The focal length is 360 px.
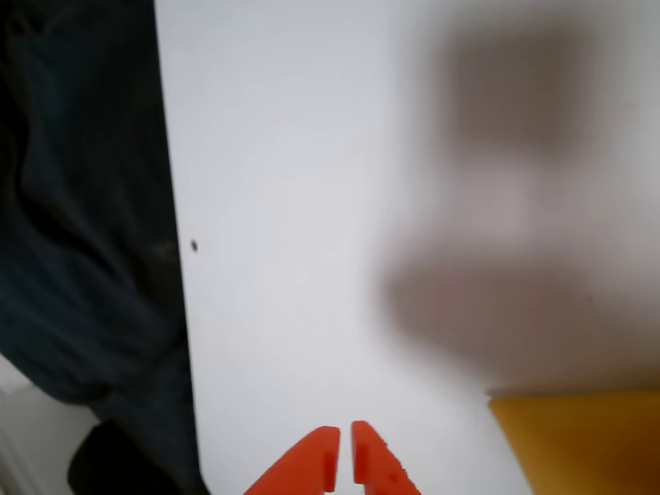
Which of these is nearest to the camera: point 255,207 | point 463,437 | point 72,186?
point 463,437

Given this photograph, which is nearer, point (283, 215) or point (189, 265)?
point (283, 215)

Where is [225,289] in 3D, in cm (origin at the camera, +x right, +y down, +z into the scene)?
(-6.4, 2.3, 22.6)

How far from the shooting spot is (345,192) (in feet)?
0.483

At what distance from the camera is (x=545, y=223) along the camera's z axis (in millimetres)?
108

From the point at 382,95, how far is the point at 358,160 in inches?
0.97

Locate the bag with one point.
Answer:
(578, 440)

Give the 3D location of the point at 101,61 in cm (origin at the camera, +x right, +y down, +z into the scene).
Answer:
(-16.2, -13.8, 25.7)

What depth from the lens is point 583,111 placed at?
94mm

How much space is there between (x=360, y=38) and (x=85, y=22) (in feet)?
0.765

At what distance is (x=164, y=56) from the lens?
0.188 metres

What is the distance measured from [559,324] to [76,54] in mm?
334

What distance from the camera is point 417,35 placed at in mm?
112

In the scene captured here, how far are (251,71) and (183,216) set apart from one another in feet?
0.354

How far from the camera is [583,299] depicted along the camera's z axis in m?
0.109

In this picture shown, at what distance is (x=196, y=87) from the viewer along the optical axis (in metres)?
0.181

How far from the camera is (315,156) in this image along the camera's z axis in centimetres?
15.1

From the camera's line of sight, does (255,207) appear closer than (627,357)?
No
